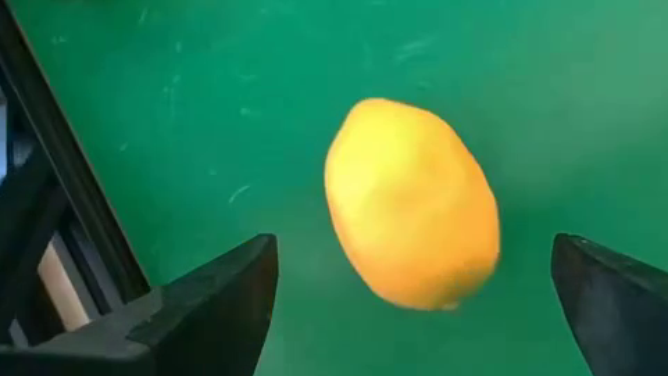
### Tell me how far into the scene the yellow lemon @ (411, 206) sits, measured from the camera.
Roughly 13.6cm from the viewpoint.

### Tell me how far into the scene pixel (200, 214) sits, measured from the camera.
Roughly 21.4cm from the viewpoint.

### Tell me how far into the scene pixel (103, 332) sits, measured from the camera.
Roughly 6.5cm from the viewpoint.

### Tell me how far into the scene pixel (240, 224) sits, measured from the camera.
Roughly 21.0cm from the viewpoint.

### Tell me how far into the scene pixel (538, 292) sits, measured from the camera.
Roughly 17.7cm from the viewpoint.

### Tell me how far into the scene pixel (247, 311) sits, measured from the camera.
Roughly 9.0cm from the viewpoint.

